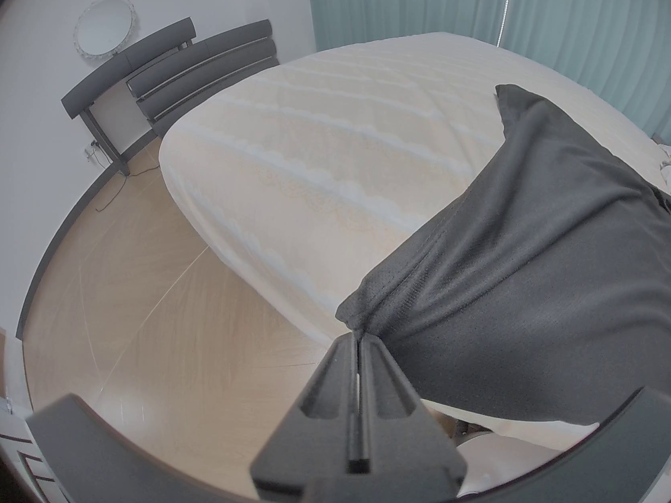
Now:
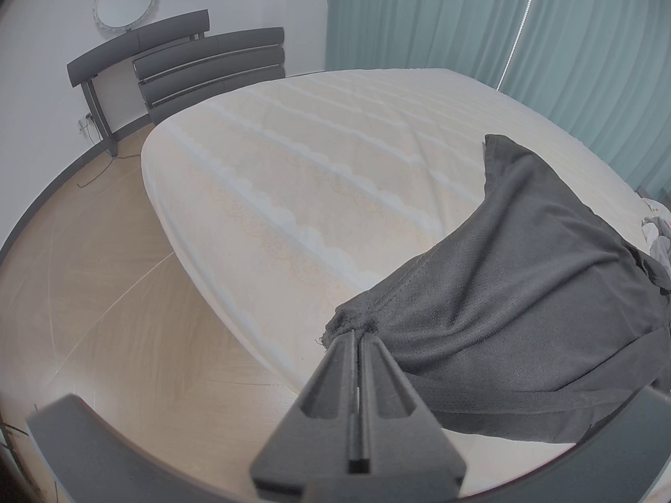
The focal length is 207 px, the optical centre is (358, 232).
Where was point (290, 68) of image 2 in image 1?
[284, 58]
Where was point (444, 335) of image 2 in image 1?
[495, 259]
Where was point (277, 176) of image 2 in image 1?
[306, 144]
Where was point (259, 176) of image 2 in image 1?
[288, 146]
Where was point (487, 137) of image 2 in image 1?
[498, 87]
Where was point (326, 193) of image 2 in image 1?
[356, 151]
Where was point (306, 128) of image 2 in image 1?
[322, 100]
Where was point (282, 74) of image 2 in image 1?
[279, 63]
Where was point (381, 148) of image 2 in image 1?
[398, 107]
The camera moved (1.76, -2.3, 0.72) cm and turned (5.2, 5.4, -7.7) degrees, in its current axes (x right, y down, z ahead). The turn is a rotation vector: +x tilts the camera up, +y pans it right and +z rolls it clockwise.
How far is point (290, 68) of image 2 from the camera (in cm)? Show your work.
In image 1: (284, 58)
Lens distortion: too large to triangulate
Estimated depth ≈ 158.2 cm
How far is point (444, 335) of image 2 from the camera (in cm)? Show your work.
In image 1: (495, 259)
Lens distortion: too large to triangulate
Estimated depth ≈ 10.4 cm
